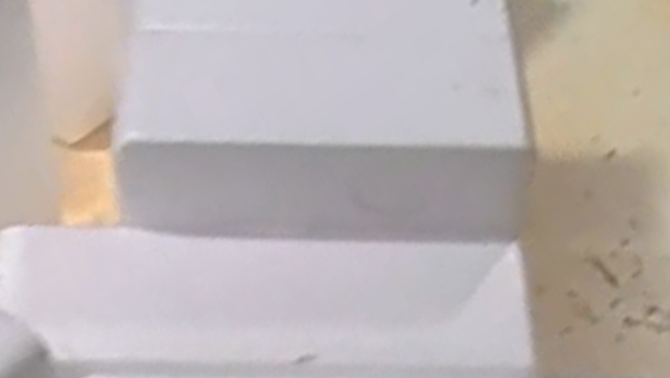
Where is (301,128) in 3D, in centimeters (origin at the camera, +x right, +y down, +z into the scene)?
(-1.4, -2.6, 55.7)

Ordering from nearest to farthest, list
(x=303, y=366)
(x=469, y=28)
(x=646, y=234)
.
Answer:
(x=303, y=366), (x=469, y=28), (x=646, y=234)

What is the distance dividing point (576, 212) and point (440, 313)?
31.5 centimetres

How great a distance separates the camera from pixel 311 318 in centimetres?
56.9

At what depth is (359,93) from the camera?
570 mm

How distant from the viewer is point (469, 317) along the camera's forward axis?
567mm

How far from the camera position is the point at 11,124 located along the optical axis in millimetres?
654

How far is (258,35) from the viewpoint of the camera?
1.950 feet

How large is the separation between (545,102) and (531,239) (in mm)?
127

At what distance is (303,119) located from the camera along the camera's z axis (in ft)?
1.839

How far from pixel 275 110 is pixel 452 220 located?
0.098m

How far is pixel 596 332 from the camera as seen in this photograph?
799 millimetres

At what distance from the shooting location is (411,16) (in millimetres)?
608

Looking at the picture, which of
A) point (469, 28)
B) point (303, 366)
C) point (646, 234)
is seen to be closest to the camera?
point (303, 366)

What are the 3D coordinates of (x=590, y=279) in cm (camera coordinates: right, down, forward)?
(16.3, 5.8, 82.5)

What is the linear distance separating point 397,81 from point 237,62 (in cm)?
7.2

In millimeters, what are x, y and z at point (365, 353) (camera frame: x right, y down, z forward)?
(13, 70, 557)

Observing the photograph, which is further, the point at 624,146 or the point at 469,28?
the point at 624,146

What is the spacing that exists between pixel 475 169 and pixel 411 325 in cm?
7.4

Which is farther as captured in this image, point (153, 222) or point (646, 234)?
point (646, 234)

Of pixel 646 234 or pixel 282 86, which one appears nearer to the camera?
pixel 282 86

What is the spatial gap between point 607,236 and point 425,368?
0.332m

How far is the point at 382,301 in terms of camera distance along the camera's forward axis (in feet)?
1.882
